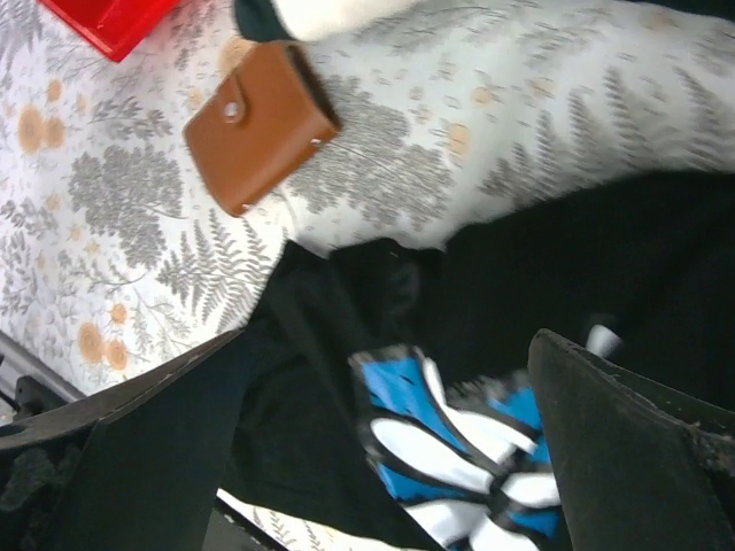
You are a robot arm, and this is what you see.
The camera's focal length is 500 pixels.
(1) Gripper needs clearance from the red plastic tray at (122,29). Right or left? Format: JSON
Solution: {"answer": "right"}
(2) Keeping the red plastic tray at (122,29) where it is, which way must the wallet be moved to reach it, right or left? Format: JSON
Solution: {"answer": "left"}
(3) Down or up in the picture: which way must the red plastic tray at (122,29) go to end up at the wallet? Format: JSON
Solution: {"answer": "down"}
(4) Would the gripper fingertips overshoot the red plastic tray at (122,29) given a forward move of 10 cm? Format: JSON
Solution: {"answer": false}
